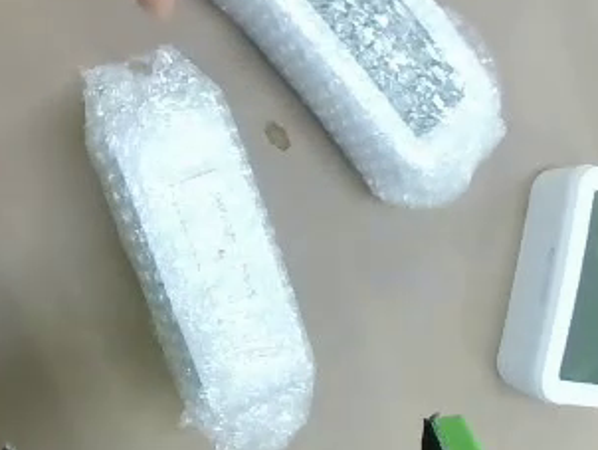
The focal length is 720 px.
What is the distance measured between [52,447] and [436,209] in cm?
24.8

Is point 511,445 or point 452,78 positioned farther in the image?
point 511,445

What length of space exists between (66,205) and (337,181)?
144 millimetres

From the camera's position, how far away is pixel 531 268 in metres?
0.409

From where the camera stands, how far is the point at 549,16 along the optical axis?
1.427 ft

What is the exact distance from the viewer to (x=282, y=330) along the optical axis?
296 mm

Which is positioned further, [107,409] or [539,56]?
[539,56]

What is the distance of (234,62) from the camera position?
14.41 inches

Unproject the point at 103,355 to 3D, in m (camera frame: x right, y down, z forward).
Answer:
(-0.097, 0.066, 0.347)

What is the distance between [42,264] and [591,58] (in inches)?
14.42

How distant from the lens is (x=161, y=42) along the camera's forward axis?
1.156 ft

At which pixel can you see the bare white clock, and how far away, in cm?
(577, 282), 39.0 cm

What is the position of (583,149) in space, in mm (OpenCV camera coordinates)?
(188, -49, 445)

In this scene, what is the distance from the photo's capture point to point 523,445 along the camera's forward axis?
1.436 feet

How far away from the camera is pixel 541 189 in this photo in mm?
418

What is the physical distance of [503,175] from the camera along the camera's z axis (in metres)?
0.424

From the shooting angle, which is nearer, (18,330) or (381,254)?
(18,330)

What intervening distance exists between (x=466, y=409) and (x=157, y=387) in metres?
0.189
